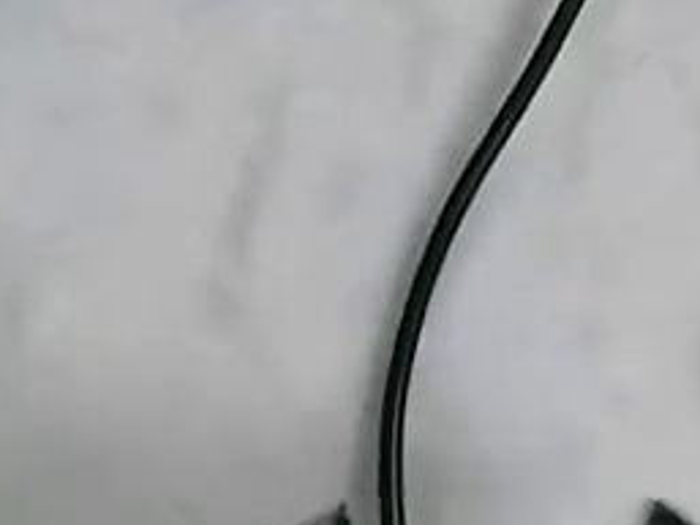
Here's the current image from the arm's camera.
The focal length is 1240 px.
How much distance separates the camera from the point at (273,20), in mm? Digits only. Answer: 179
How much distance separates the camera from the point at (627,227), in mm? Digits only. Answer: 171
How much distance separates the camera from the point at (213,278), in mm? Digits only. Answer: 170
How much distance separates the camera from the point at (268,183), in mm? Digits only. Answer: 173
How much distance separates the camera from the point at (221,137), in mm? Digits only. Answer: 175
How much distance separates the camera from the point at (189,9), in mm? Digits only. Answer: 179
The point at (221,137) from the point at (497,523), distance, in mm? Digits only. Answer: 66
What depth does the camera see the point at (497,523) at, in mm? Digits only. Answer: 161
